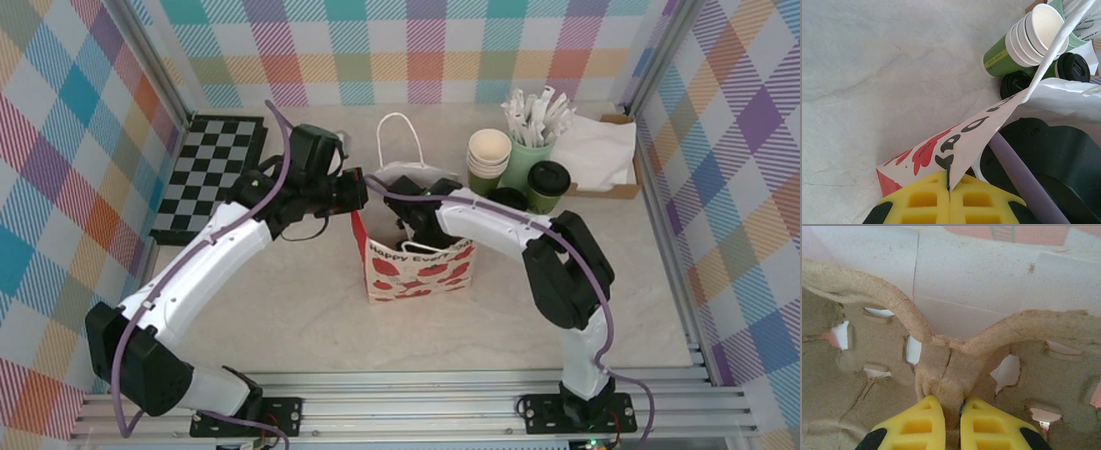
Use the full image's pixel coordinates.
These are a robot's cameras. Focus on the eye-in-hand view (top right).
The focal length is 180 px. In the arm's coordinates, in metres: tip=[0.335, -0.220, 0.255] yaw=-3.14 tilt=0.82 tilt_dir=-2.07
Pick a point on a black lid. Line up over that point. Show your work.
Black lid: at (1074, 68)
Spot straight below the gripper: (884, 166)
Offset right in the image ≈ 0.338 m
Offset up in the image ≈ 0.187 m
Image right, in the arm's axes = (cos(yaw), sin(yaw)) = (cos(-3.14), sin(-3.14)) = (-1.000, -0.002)
Image up, in the arm's axes = (-sin(yaw), cos(yaw)) = (0.002, -1.000)
Move = offset right × image right + offset up × image up = 0.338 × (-1.000, -0.002) + 0.187 × (0.002, -1.000) = (-0.338, -0.188) m
Goal = tip + move = (0.335, -0.220) + (-0.338, -0.188) = (-0.003, -0.408) m
Length of the move = √((-0.338)² + (-0.188)²) = 0.387 m
Lined up before moving (within 0.02 m)? 0.387 ≥ 0.02, so no
